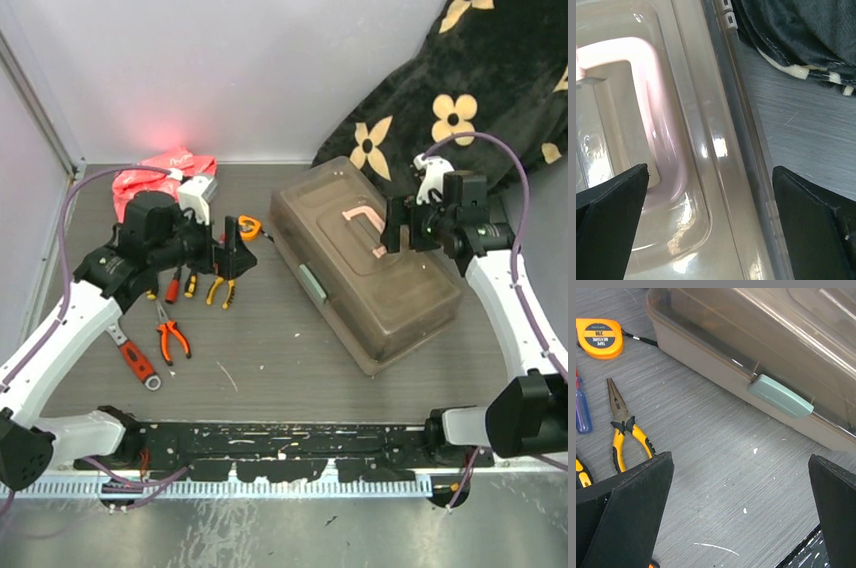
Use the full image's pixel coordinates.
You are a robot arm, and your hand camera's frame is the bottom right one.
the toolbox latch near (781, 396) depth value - 0.312 m
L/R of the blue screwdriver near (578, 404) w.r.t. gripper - Left
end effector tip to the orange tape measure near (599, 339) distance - 0.326 m
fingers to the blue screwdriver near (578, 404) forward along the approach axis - 0.152 m
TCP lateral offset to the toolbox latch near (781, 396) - Right: 0.051 m
